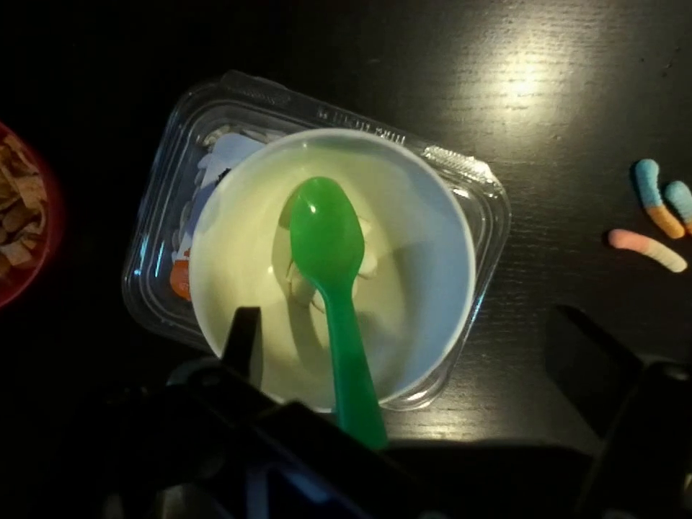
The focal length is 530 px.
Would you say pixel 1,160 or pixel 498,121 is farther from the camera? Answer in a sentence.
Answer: Of pixel 1,160 and pixel 498,121, the one with the larger depth is pixel 498,121.
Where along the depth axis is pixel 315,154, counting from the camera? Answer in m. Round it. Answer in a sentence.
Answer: The camera is separated from pixel 315,154 by 0.22 metres.
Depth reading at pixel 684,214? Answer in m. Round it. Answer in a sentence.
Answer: The range from the camera to pixel 684,214 is 0.35 metres.
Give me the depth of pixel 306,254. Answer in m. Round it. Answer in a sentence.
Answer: The camera is separated from pixel 306,254 by 0.24 metres.
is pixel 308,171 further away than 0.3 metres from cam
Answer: No
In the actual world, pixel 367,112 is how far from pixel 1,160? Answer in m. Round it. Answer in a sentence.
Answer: Pixel 367,112 and pixel 1,160 are 0.22 metres apart.
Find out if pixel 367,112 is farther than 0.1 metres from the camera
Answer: Yes
